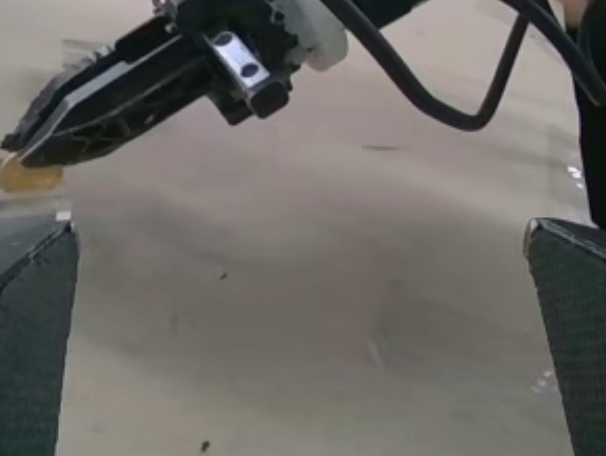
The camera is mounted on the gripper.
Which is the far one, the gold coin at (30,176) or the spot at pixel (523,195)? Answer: the spot at pixel (523,195)
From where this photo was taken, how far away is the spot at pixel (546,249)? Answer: 0.105 m
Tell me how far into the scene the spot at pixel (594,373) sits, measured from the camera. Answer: 0.090 m
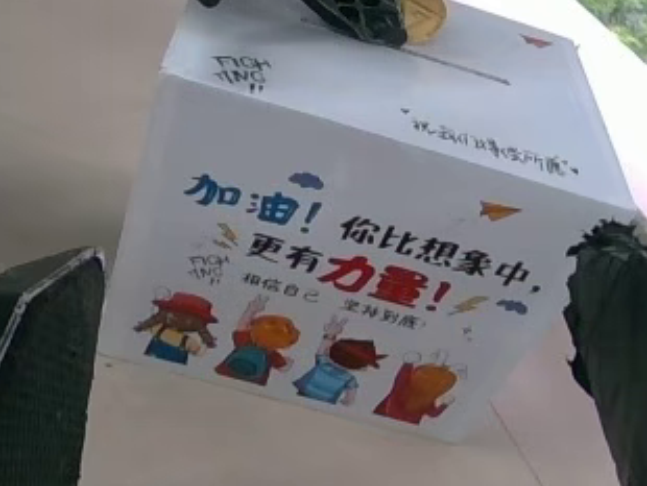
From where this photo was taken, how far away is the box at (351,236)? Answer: 0.313 m
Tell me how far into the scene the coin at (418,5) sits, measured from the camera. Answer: 0.328 m
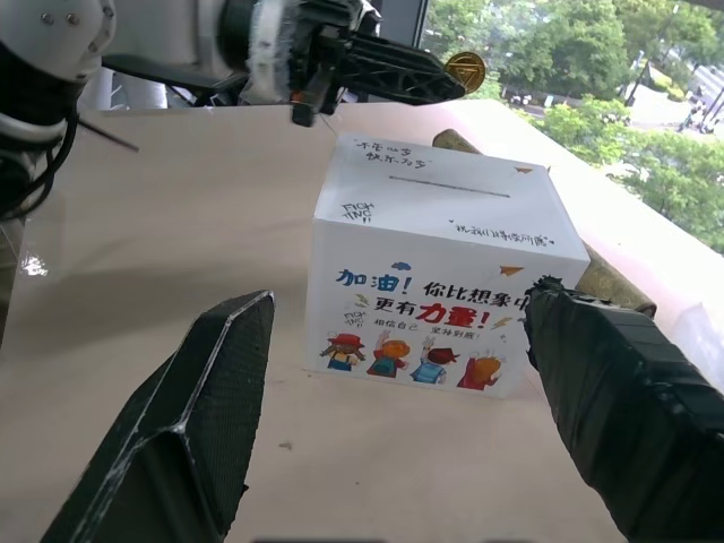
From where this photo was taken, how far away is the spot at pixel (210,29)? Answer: 0.247 m
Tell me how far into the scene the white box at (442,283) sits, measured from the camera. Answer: 0.299 m
